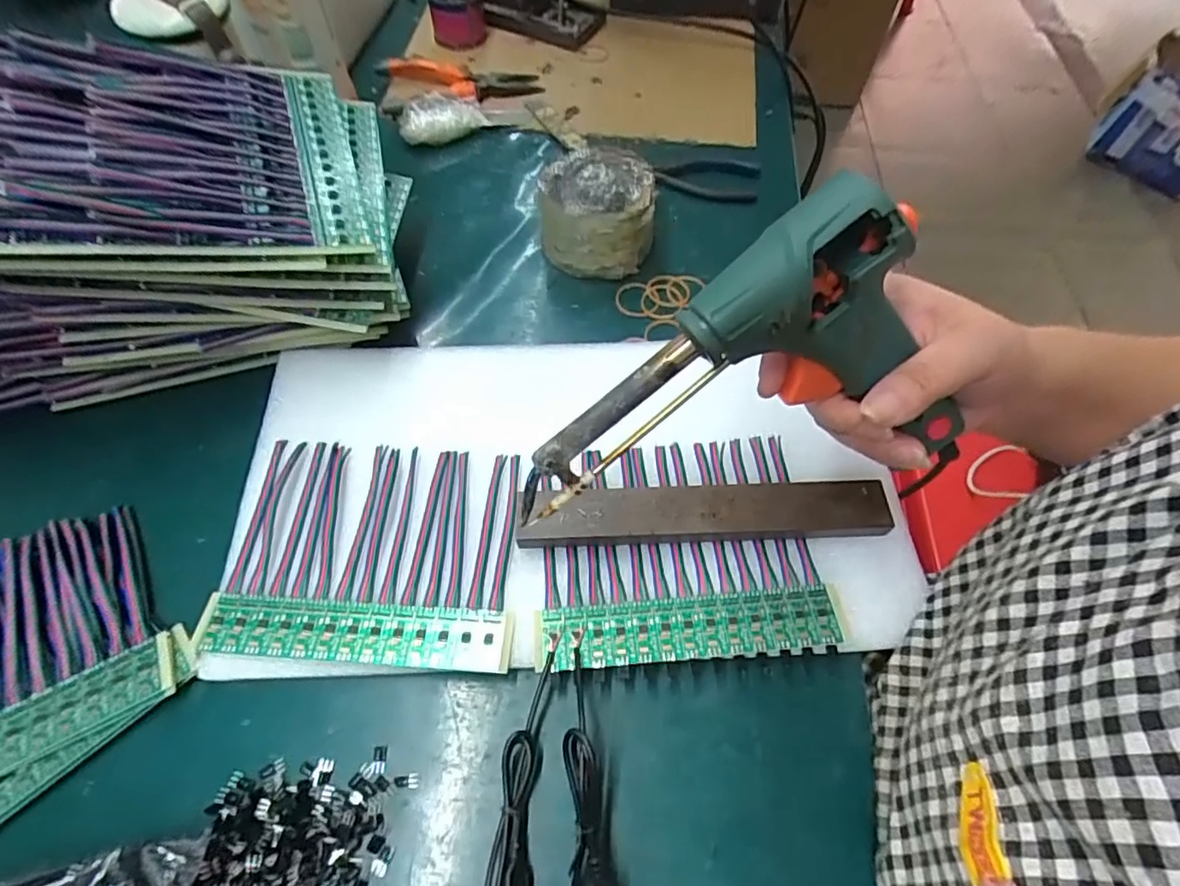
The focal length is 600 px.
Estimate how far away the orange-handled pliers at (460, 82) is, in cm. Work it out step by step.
Opposite edges: (377, 69), (542, 92)
Real size across the view ≈ 15.1 cm
Apparent size = √((542 − 377)² + (92 − 69)²) = 167 px
Distance = focal length × real size / apparent size = 600 × 15.1 / 167 = 54.3 cm
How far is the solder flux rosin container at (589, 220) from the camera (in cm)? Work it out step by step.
Opposite edges: (596, 146), (596, 278)
Real size across the view ≈ 10.0 cm
Apparent size = 278 − 146 = 132 px
Distance = focal length × real size / apparent size = 600 × 10.0 / 132 = 45.5 cm
